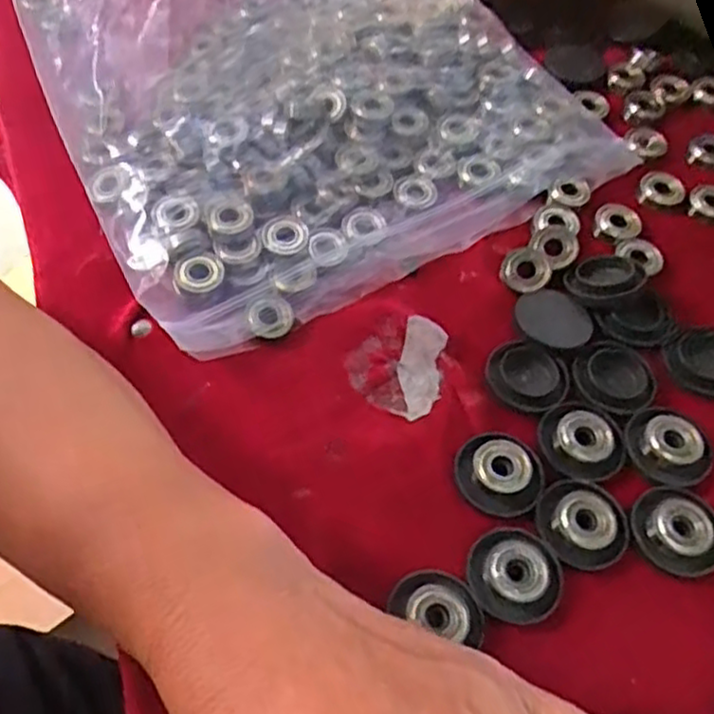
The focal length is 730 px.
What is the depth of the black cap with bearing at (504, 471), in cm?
27.8
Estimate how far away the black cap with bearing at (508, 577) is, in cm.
25.8
